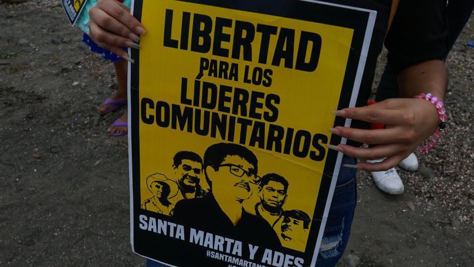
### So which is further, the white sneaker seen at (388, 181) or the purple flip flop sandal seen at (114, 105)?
The purple flip flop sandal, I'd say.

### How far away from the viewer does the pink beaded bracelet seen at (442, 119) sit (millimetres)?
Its depth is about 792 mm.

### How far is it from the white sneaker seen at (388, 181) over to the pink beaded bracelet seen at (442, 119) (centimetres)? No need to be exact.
72 cm

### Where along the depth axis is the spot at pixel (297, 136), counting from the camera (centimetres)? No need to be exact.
About 80 cm.

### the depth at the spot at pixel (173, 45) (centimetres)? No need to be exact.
80 cm.

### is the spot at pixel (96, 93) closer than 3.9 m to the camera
yep

